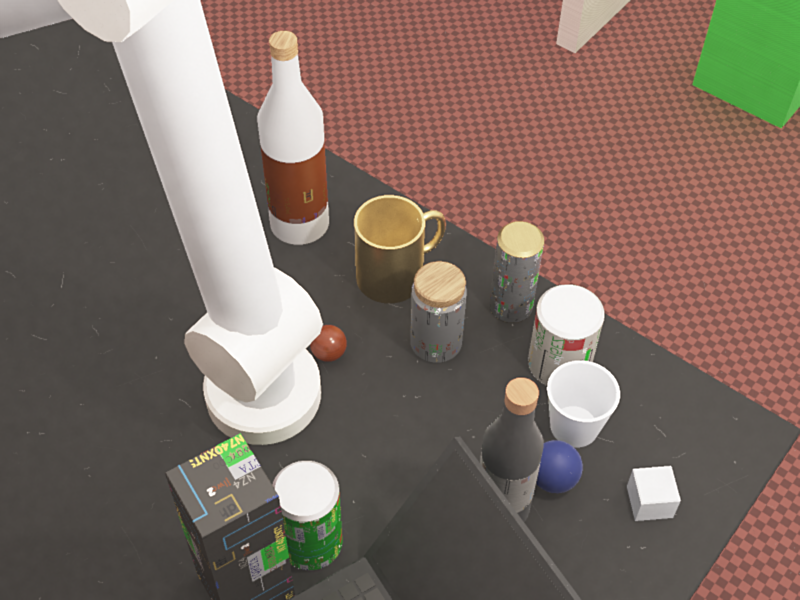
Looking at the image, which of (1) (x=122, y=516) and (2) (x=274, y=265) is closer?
(1) (x=122, y=516)

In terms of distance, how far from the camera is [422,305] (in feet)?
4.179

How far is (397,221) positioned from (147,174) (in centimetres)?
36.5

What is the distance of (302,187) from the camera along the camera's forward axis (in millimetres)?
1379

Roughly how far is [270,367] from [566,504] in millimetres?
355

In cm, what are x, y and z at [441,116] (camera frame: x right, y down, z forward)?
(10.6, -46.8, 292.7)

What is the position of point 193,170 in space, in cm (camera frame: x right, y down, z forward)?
(-18.0, -11.3, 100.1)

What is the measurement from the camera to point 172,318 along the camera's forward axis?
1390 millimetres

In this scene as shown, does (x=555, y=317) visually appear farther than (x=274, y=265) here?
No

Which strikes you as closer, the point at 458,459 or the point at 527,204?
the point at 458,459

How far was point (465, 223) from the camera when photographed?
2.712 meters

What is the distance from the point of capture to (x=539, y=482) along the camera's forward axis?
48.31 inches

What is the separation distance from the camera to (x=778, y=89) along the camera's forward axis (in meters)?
2.836

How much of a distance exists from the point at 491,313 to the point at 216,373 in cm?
36.2

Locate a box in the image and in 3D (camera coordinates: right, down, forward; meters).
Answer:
(233, 524), at (-0.144, 0.194, 0.994)

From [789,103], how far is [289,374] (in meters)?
2.001

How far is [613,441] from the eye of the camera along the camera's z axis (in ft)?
4.243

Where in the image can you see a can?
(564, 329)

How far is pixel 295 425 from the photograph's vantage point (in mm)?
1276
